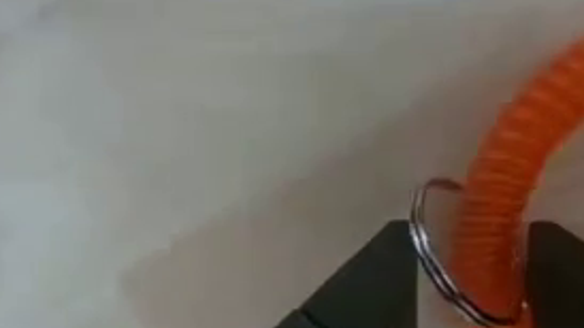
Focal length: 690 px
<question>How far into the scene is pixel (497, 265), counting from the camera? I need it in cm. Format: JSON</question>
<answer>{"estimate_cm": 10.4}</answer>
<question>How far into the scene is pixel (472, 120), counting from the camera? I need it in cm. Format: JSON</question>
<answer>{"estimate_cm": 10.8}</answer>
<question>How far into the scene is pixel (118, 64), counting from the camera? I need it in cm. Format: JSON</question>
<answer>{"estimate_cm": 11.8}</answer>
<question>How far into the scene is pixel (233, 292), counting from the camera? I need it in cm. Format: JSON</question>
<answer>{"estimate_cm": 12.0}</answer>
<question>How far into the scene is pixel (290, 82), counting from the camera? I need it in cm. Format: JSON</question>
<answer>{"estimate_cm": 11.3}</answer>
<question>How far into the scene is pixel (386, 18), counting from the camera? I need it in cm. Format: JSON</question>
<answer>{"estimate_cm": 10.8}</answer>
